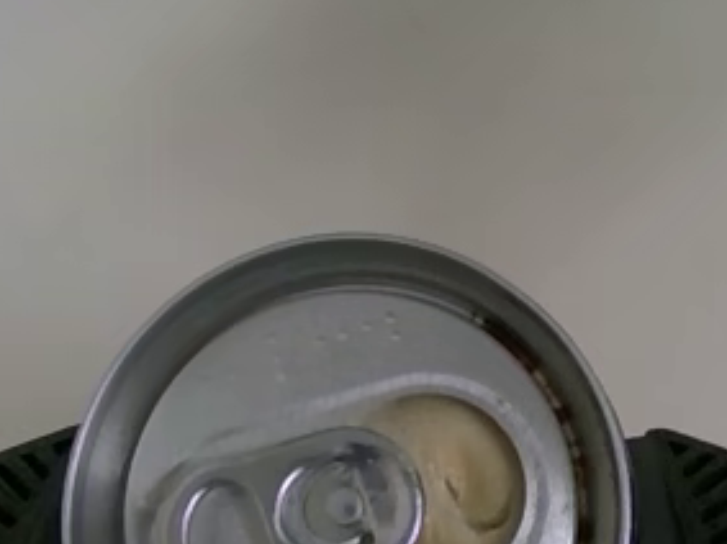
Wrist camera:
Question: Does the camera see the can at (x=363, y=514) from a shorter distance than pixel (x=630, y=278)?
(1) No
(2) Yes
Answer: (2) Yes

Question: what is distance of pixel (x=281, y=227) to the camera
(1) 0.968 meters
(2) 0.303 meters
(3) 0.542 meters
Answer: (2) 0.303 meters

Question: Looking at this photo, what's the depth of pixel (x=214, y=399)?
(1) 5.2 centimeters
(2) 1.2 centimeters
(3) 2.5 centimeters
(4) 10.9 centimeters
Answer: (4) 10.9 centimeters

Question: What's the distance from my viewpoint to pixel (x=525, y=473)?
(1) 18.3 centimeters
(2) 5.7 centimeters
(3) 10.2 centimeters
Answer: (3) 10.2 centimeters

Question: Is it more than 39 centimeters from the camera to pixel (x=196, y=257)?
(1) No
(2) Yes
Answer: (1) No

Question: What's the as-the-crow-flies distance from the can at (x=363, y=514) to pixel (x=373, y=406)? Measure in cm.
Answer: 1.4 centimeters

